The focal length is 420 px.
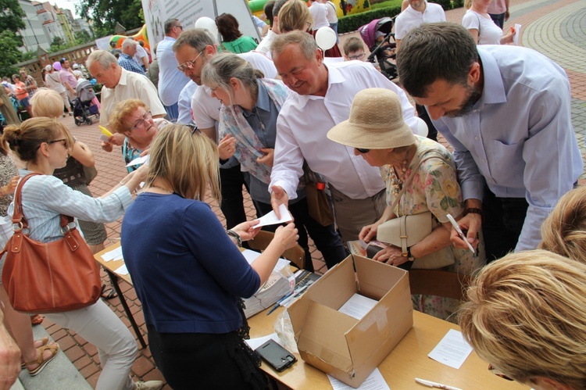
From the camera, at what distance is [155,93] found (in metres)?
4.63

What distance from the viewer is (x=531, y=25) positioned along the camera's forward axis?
11008mm

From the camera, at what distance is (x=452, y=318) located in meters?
2.32

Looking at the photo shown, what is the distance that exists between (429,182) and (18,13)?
43516mm

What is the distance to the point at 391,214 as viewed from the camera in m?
2.39

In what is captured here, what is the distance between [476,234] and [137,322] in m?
3.24

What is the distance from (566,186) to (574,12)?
12.7 metres

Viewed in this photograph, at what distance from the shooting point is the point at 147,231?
1721 millimetres

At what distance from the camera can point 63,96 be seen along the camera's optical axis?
1636 cm

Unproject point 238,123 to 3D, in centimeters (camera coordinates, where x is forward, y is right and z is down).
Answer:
(309, -40, -53)

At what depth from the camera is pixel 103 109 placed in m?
4.93

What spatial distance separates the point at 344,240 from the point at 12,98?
57.3 feet

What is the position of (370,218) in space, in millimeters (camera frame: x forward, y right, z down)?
(2953, 551, 166)

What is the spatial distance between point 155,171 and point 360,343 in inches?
45.3

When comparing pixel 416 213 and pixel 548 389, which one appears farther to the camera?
pixel 416 213

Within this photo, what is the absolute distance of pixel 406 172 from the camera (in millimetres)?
2172

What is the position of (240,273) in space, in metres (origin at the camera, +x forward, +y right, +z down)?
(1.81, -0.23, 0.34)

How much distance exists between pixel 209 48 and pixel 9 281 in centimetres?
231

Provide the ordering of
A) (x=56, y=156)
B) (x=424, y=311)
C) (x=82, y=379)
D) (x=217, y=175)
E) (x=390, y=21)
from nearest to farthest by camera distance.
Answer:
(x=217, y=175) → (x=424, y=311) → (x=56, y=156) → (x=82, y=379) → (x=390, y=21)

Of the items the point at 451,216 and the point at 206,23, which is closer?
the point at 451,216

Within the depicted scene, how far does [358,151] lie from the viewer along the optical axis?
2.25m

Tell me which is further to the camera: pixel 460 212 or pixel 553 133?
pixel 460 212

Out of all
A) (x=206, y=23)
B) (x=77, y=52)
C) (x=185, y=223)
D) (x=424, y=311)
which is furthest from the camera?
(x=77, y=52)
